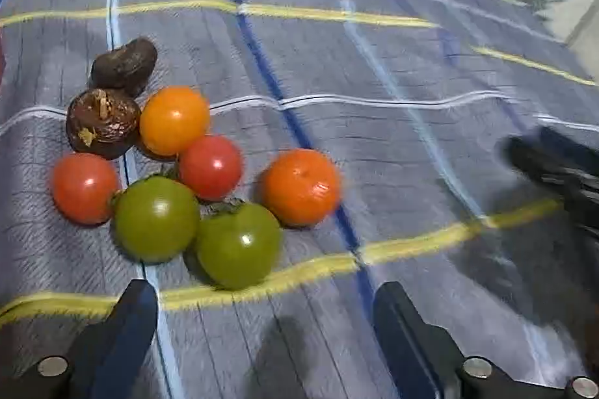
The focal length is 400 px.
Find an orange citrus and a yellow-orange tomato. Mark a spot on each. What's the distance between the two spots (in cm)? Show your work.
Orange citrus: pixel (300, 186), depth ~ 18.4 cm
Yellow-orange tomato: pixel (175, 121), depth ~ 19.1 cm
Offset across the image ~ 6.8 cm
Depth offset = 19.1 - 18.4 = 0.7 cm
Total distance = sqrt(offset across the image**2 + depth offset**2) = sqrt(6.8**2 + 0.7**2) = 6.8 cm
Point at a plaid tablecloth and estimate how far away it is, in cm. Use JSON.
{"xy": [393, 80], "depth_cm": 30.1}
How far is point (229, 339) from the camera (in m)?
0.162
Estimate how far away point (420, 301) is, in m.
0.190
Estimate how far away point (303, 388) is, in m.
0.154
